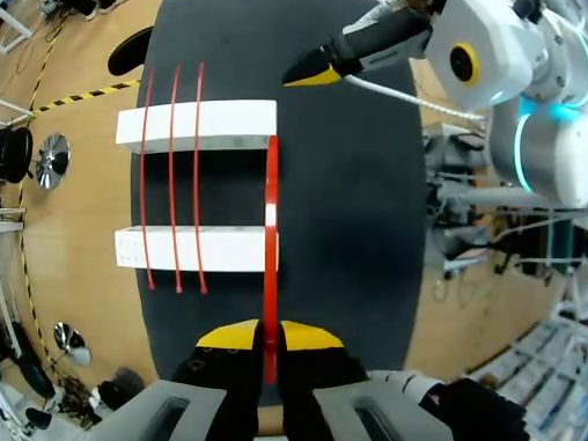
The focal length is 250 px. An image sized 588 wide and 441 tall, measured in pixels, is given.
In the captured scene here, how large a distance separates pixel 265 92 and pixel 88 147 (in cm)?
129.6

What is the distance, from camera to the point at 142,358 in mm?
1176

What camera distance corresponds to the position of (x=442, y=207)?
118.5 centimetres

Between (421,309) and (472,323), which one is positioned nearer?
(421,309)

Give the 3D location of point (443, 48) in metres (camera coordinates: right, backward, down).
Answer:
(0.101, -0.107, -0.110)

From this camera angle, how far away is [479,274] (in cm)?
163.0

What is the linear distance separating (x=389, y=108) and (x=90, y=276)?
1.687 metres

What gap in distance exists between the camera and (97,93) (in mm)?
1005

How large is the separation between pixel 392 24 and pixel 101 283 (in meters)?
1.651

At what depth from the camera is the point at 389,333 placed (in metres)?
0.568

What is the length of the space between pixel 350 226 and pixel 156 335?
0.507 m

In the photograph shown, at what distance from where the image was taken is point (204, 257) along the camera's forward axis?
364 millimetres

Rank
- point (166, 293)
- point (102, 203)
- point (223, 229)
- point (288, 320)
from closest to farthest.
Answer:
point (223, 229) < point (166, 293) < point (288, 320) < point (102, 203)

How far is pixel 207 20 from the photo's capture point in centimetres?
42.6

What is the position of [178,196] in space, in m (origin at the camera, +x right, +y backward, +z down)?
(-0.231, -0.454, -0.049)

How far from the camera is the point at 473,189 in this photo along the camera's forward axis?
3.560 feet

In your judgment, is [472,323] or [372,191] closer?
[372,191]
